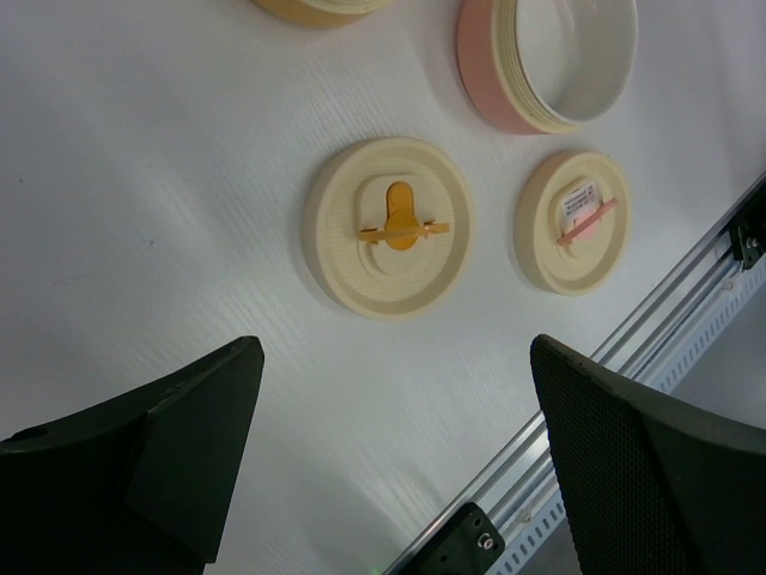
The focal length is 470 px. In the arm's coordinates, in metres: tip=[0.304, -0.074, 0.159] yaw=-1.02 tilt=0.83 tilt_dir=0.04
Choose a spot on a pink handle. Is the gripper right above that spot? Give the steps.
Pink handle: at (567, 238)
Where the gripper would land: (278, 283)
Offset right in the image ~ 0.221 m
Offset up in the image ~ 0.019 m
Image right, in the arm's axes = (cos(yaw), sin(yaw)) = (cos(-1.02), sin(-1.02)) = (0.523, -0.852)
Image up, in the arm's axes = (-sin(yaw), cos(yaw)) = (0.852, 0.523)
Move = offset right * image right + offset up * image up = 0.221 * (0.523, -0.852) + 0.019 * (0.852, 0.523) = (0.132, -0.178) m
New position = tip + move = (0.304, -0.074) + (0.132, -0.178) = (0.436, -0.252) m
Length of the move = sqrt(0.132**2 + (-0.178)**2) = 0.222 m
Lined up (within 0.02 m)? 0.222 >= 0.02, so no
